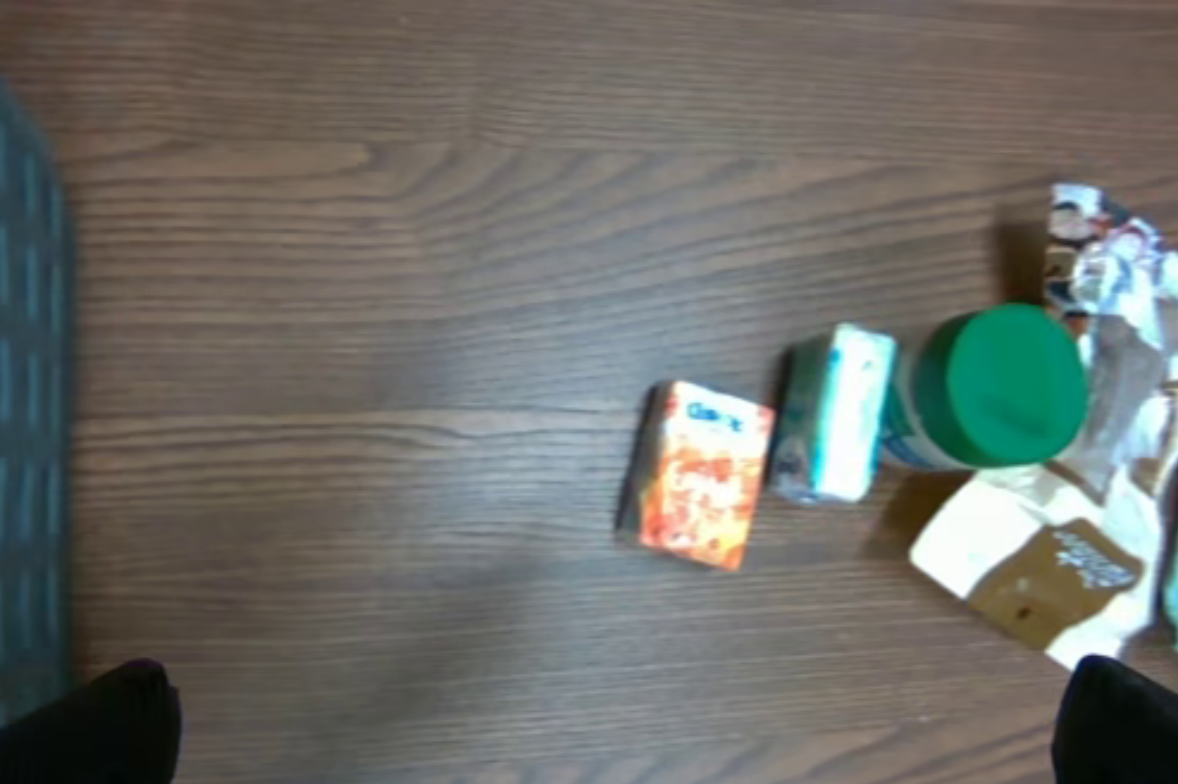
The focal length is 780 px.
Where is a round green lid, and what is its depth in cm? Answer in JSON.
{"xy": [1002, 370], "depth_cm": 30.6}
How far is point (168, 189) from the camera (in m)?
0.333
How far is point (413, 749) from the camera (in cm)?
33.5
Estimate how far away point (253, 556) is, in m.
0.329
